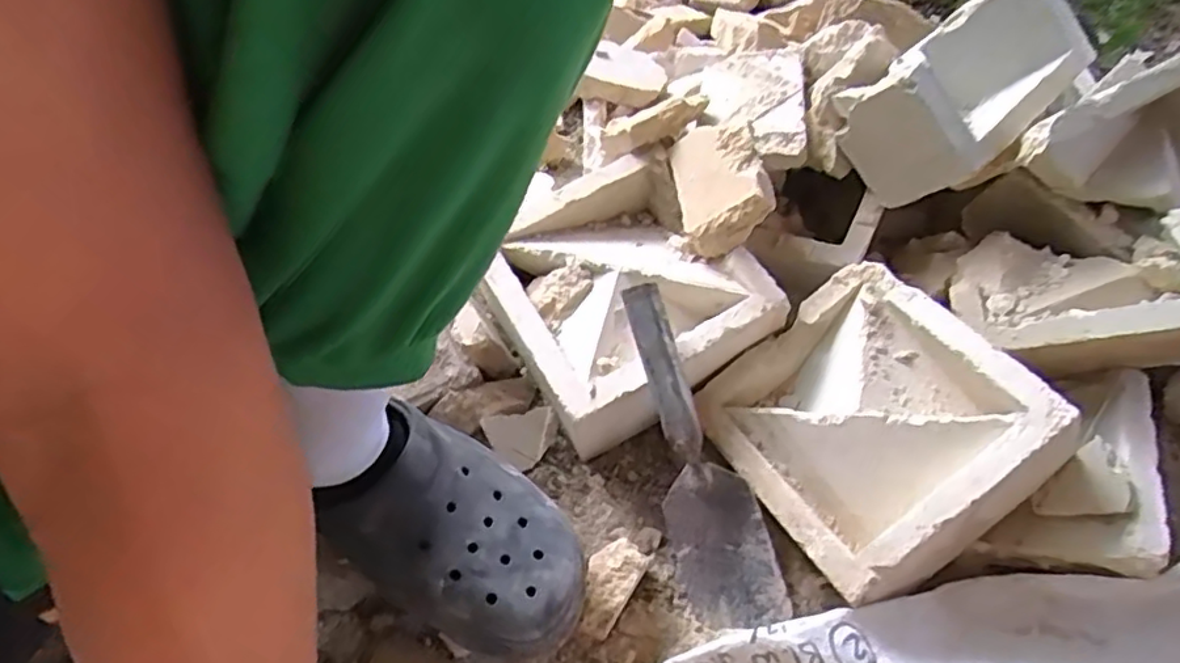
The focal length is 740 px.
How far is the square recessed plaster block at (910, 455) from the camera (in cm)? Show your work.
Opposite edges: (791, 539), (1009, 354)
Real span ≈ 21.9 cm
Span in pixels = √((1009 − 791)² + (539 − 354)²) = 286 px
Depth = focal length × real span ÷ span in pixels = 740 × 21.9 ÷ 286 = 56.7 cm
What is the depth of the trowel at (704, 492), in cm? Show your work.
Opposite edges: (635, 285), (745, 627)
Real span ≈ 26.7 cm
Span in pixels = √((745 − 635)² + (627 − 285)²) = 359 px
Depth = focal length × real span ÷ span in pixels = 740 × 26.7 ÷ 359 = 55.0 cm
